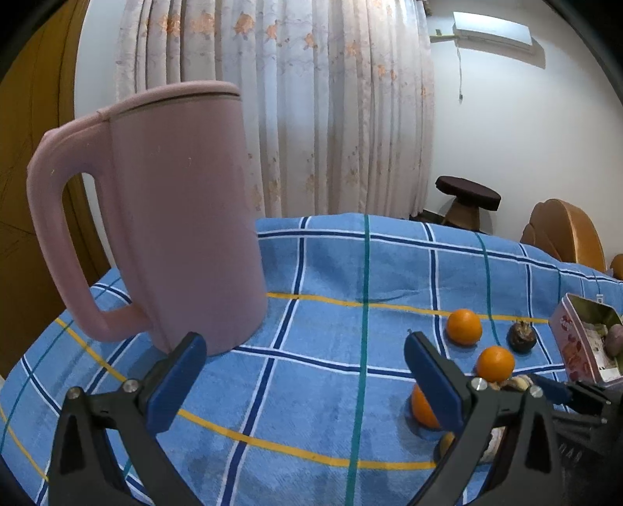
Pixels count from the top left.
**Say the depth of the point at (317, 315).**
Looks like 23.2 centimeters.

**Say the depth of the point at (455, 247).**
Looks like 24.1 centimeters.

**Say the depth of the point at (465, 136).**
Looks like 165.5 centimeters.

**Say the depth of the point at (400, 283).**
Looks like 24.2 centimeters.

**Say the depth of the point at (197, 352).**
Looks like 9.5 centimeters.

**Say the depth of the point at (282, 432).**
Looks like 13.4 centimeters.

